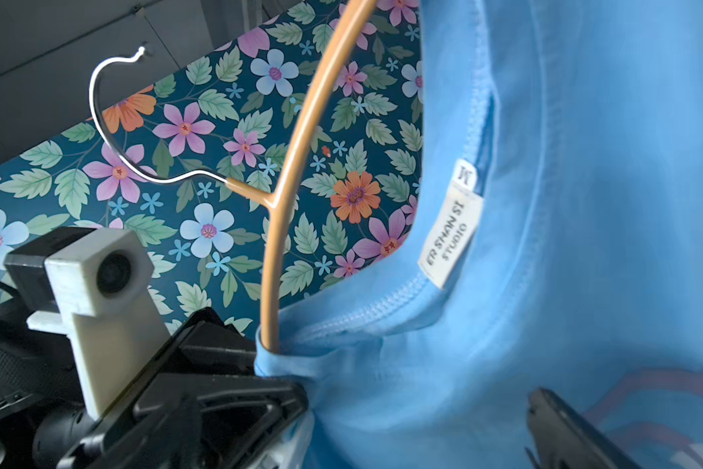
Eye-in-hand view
The approach depth from the fingertips to the white clothespin at (284,454) is about 4.0 centimetres.
According to the wrist camera, the white clothespin at (284,454) sits relative to the claw's center line at 8.9 centimetres down.
Centering the tool tip on the white clothespin at (284,454) calls for a sideways translation of 3.7 centimetres to the left.
